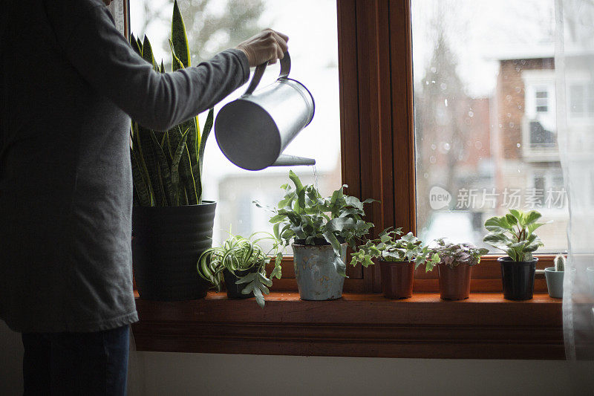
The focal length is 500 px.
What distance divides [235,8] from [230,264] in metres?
0.78

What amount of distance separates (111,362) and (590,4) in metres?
1.19

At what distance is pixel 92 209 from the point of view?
2.68 feet

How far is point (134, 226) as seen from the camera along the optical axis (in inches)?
53.4

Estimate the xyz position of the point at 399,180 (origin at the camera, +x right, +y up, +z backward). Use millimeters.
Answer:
(292, 51, -1434)

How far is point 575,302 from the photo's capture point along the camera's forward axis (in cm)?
112

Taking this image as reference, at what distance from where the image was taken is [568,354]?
1143 millimetres

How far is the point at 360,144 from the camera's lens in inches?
57.1

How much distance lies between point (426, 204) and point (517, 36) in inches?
20.8

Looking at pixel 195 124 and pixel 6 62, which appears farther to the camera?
pixel 195 124

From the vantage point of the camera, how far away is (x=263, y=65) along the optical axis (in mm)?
954

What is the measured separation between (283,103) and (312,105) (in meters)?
0.13

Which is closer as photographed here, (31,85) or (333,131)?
(31,85)

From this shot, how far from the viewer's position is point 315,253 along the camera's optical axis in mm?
1314

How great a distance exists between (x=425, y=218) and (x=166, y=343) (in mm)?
829

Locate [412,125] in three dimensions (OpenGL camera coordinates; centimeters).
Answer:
(33, 21, -143)

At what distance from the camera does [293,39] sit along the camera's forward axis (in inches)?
59.4

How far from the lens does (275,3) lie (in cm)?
152

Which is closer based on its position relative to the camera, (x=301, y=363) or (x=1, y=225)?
(x=1, y=225)

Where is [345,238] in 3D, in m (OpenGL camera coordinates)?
(0.13, -0.11, -1.34)

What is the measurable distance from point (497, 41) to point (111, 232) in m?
1.14
